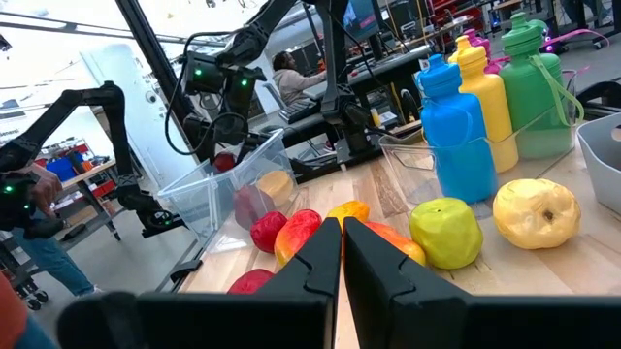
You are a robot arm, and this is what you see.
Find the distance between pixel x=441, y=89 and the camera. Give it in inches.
14.5
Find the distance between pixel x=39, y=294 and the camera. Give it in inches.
117.4
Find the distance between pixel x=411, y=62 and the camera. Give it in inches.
46.3
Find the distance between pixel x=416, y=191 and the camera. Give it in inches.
18.8
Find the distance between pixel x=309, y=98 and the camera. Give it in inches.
57.4
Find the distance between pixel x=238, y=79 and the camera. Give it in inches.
23.3
